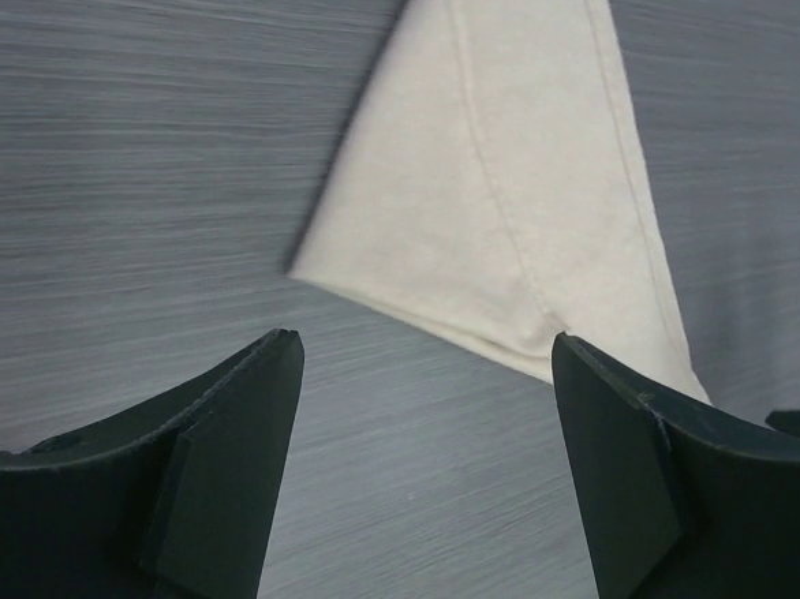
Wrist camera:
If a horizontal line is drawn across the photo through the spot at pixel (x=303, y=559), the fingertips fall above it.
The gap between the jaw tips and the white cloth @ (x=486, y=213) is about 25.2 centimeters.
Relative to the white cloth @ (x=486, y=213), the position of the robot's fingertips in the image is lower.
